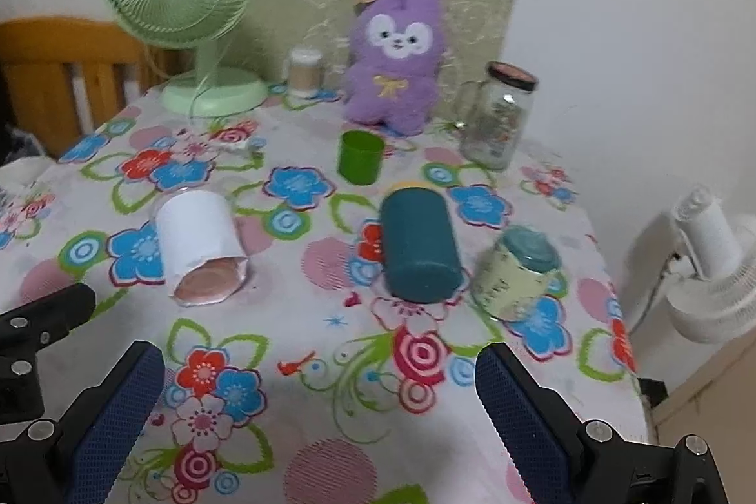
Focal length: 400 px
Query: What is wider in real life, the purple plush toy or the green cup?
Result: the purple plush toy
Query: Along the camera's axes, how far is it from the purple plush toy located at (398, 35) to the green cup located at (359, 163) in each of left/right, up/down and forward/back?
Result: left by 6.7 centimeters, then down by 20.0 centimeters, then back by 6.2 centimeters
